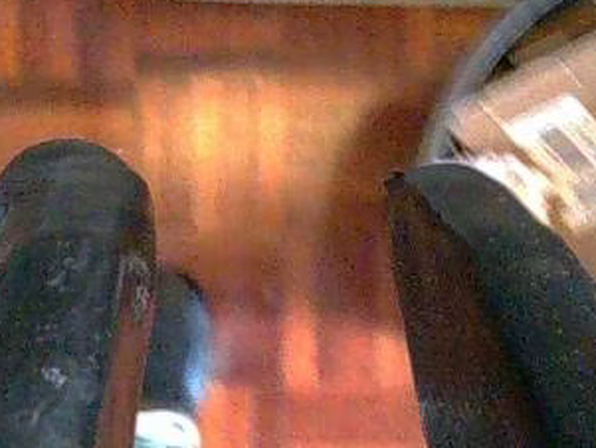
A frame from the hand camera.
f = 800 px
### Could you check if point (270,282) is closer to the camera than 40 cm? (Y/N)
N

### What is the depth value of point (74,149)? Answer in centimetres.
around 9.7 cm

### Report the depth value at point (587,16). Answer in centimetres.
around 41.5 cm

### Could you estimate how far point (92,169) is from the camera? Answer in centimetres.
around 8.9 cm

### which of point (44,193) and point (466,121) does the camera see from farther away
point (466,121)

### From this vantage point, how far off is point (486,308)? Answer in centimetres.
around 7.3 cm

